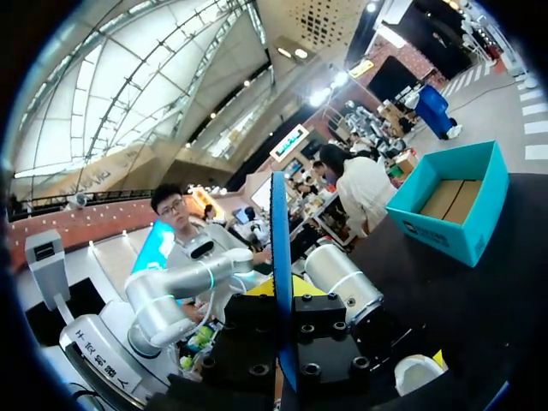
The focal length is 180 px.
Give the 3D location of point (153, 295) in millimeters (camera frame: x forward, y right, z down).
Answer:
(298, -305, 196)

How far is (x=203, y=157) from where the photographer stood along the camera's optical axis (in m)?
5.802

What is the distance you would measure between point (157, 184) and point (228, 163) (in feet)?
10.417

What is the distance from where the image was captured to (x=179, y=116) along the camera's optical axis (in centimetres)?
401.9

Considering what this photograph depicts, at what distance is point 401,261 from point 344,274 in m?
0.309

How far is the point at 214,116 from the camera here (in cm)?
508.2

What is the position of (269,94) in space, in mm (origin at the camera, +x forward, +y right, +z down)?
(5683, -623, -4304)

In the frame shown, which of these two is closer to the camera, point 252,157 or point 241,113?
point 241,113

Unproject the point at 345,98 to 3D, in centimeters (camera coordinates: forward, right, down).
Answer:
(509.8, 203.7, -383.8)

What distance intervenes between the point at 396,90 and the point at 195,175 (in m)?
7.676

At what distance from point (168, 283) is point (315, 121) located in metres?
6.803

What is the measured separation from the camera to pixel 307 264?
0.399 m

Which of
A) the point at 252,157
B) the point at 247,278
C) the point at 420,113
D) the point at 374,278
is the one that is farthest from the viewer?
the point at 252,157

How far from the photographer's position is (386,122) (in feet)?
12.352

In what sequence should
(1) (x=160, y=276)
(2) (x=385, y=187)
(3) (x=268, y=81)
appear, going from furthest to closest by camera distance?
(3) (x=268, y=81) > (2) (x=385, y=187) > (1) (x=160, y=276)

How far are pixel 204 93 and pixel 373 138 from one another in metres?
4.776

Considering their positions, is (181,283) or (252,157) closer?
(181,283)

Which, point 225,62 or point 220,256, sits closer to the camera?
point 220,256

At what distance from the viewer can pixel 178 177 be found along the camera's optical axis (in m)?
5.287

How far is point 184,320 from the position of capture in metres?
0.310

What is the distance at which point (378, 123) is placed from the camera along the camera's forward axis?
342.9 centimetres

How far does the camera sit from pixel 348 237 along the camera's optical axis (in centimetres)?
254.6

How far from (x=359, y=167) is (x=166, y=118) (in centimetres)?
511.4
